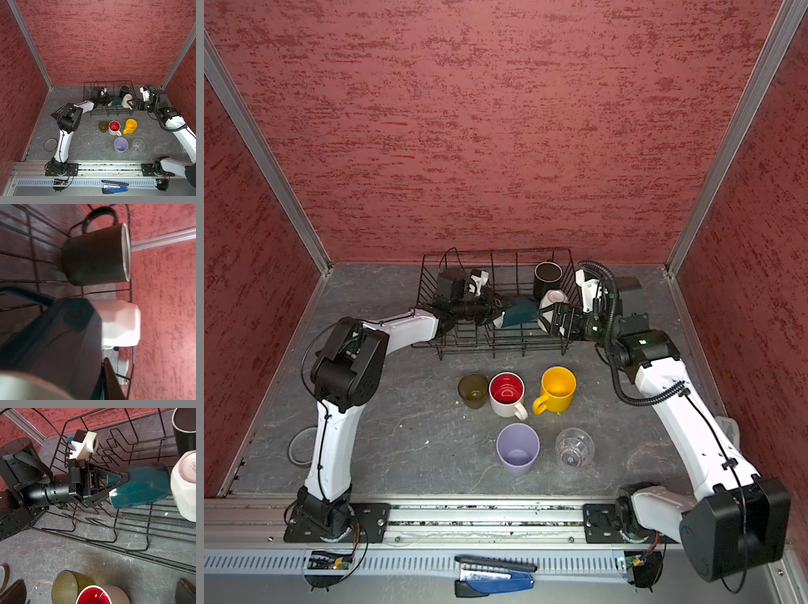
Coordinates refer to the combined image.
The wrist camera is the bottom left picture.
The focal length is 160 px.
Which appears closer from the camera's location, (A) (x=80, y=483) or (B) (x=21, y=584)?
(B) (x=21, y=584)

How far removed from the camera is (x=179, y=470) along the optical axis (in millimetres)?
218

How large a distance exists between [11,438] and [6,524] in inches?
24.68

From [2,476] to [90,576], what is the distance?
11.33 inches

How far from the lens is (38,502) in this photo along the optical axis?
30.6cm

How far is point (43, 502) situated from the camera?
30.6cm

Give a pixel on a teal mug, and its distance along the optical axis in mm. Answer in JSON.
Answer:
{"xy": [141, 487], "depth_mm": 288}

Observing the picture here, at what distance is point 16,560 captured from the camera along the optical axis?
1.919 feet

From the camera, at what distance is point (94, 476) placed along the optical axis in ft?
0.954

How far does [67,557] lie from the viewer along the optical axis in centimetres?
45.8

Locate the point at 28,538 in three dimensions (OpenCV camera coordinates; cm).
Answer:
(-25.8, 11.3, 58.8)

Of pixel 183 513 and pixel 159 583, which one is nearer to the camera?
pixel 183 513

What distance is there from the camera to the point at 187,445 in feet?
0.898

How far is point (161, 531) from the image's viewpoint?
0.338 metres

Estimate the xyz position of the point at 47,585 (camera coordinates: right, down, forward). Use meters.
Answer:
(-0.146, 0.215, 0.463)

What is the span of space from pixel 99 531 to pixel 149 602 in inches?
7.32

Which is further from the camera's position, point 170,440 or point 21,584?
point 170,440

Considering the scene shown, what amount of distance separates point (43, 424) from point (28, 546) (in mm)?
537
